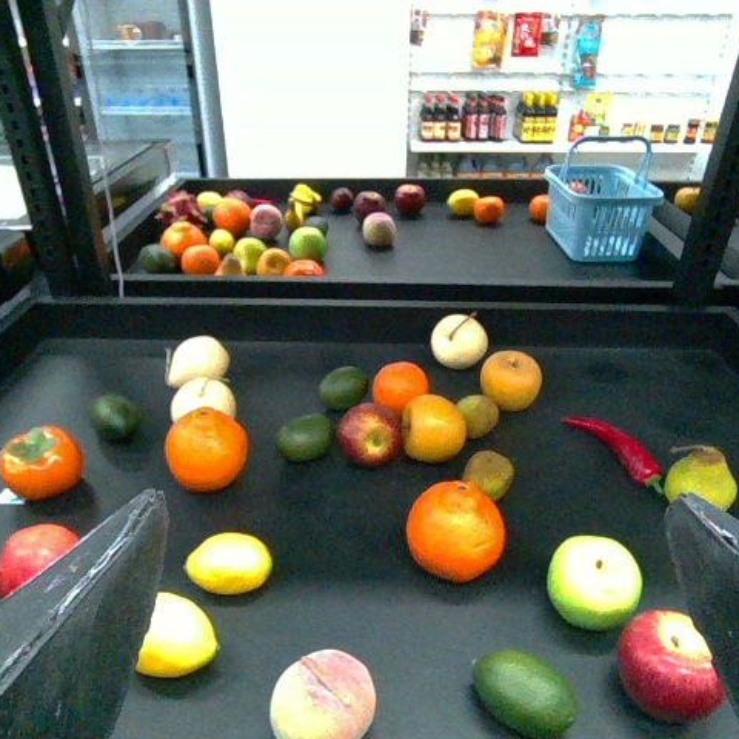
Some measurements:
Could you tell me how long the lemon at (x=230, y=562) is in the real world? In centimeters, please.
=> My estimate is 8.3 centimeters.
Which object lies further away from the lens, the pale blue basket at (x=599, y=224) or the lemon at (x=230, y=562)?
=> I think the pale blue basket.
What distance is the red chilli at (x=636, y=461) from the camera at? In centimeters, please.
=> The depth is 73.0 centimeters.
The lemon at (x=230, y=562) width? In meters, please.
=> About 0.056 meters, judging by the image.
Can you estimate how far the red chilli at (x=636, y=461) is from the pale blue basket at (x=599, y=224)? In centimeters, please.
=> 72.2 centimeters
